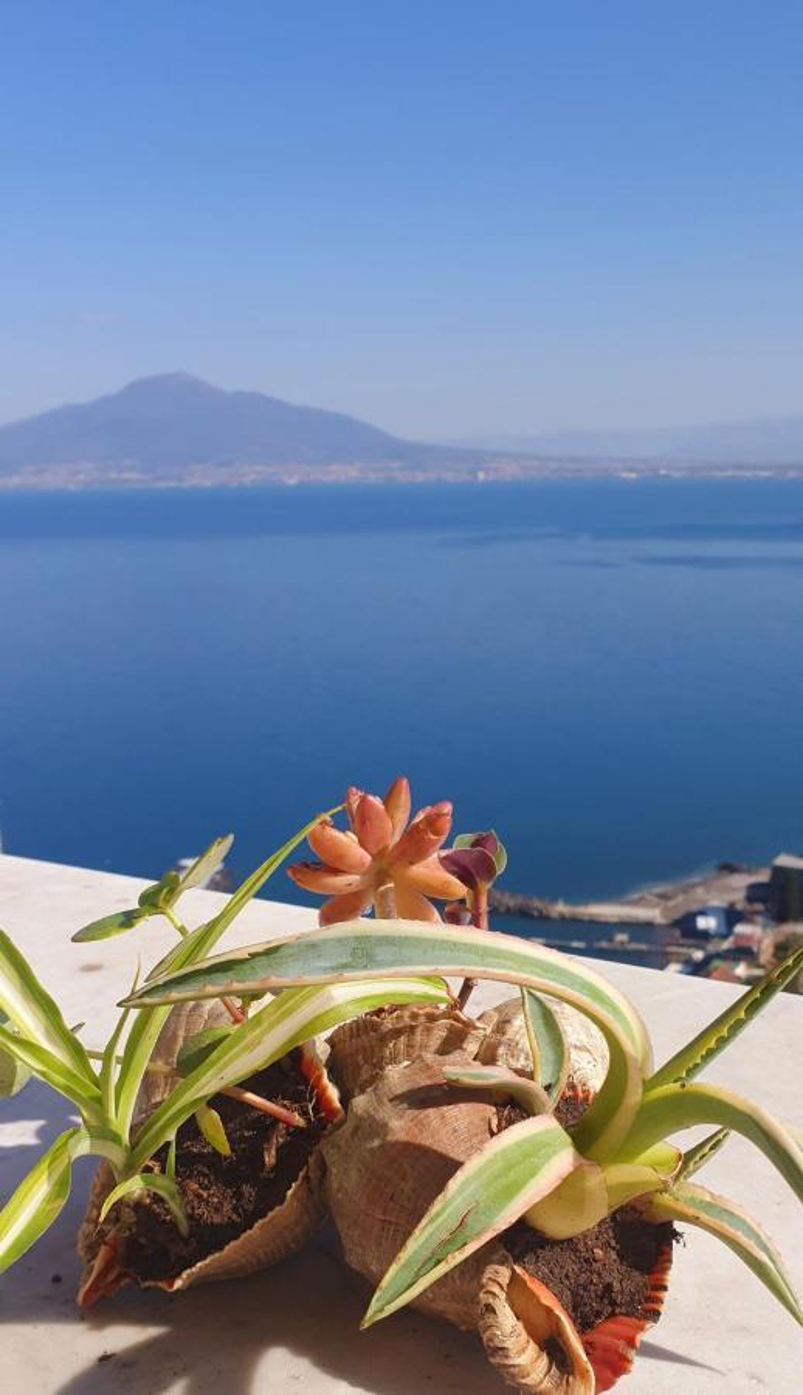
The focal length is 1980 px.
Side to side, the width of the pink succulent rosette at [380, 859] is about five centimetres.
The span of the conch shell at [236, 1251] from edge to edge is nine centimetres.
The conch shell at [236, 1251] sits fifty-nine centimetres from the camera.
